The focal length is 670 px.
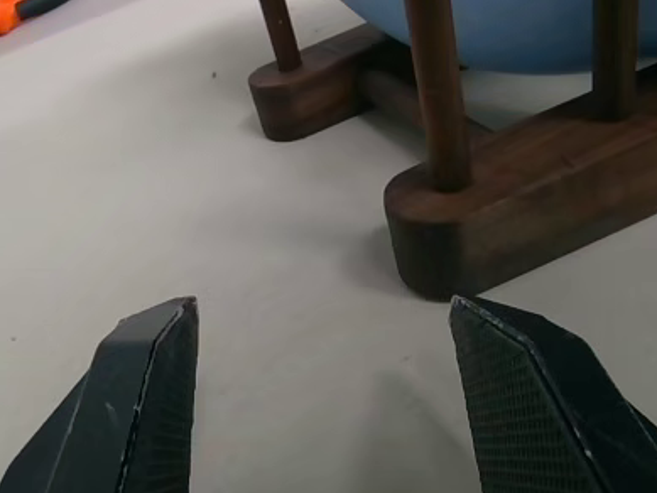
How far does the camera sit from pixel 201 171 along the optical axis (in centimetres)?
20.6

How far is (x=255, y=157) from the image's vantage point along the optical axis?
20.6 cm

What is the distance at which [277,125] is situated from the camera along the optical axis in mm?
210

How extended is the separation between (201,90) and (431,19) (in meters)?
0.163

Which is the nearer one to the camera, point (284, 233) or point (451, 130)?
point (451, 130)

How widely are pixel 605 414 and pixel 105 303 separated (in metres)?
0.119

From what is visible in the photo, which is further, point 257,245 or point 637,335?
point 257,245

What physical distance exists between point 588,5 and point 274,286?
0.087 m

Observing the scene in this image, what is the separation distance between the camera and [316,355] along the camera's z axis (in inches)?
5.11

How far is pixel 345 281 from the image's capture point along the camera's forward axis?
147mm

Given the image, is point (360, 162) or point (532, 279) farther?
point (360, 162)

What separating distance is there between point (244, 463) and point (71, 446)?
1.95 inches

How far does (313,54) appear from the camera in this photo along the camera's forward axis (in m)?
0.217

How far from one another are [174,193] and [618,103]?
12.0 centimetres

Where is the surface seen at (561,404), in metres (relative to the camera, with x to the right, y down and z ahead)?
(0.024, 0.016, 0.071)

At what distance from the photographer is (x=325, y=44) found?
8.74 inches

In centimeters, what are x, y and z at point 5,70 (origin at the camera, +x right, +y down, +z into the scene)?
(-18.5, -10.2, 36.6)

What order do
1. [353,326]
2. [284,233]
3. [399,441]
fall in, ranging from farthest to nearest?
[284,233] → [353,326] → [399,441]

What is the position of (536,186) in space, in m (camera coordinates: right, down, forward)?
(0.039, -0.011, 0.131)

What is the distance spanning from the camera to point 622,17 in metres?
0.129

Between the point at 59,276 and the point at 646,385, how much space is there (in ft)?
0.449

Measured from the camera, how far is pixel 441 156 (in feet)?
0.429

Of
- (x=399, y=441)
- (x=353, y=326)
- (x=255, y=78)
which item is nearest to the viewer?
(x=399, y=441)
